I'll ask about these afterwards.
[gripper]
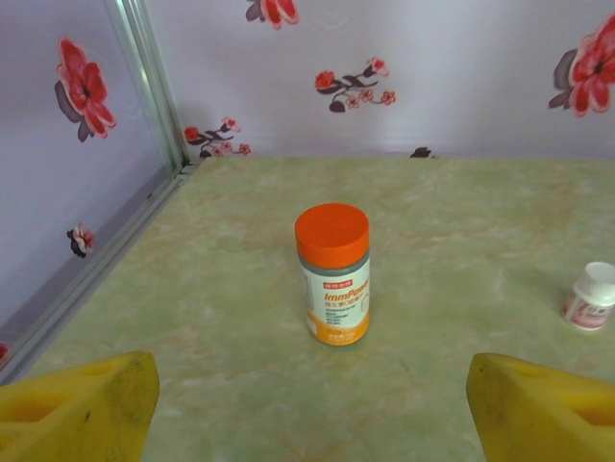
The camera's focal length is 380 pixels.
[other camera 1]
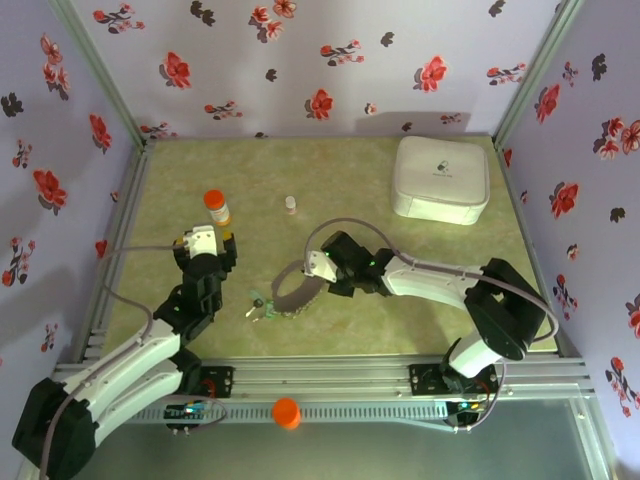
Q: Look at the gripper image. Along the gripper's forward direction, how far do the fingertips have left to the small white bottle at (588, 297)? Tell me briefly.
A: About 0.158 m.
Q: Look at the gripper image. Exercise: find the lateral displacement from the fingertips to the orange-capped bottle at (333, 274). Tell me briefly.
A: About 0.014 m to the right, I think.
